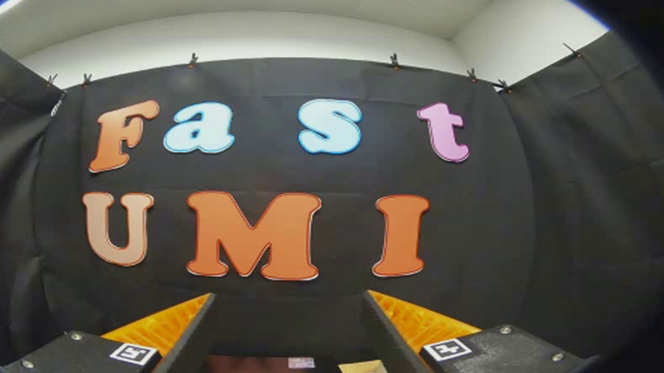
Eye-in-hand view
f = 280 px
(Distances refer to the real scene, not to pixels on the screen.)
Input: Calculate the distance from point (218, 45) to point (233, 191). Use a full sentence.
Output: Measured in 3D, the distance from point (218, 45) to point (233, 191) is 1065 mm.
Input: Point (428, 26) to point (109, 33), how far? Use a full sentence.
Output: Measured point to point, point (428, 26) and point (109, 33) are 2110 mm apart.
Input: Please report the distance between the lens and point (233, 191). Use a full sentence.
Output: The estimated depth of point (233, 191) from the camera is 668 mm.
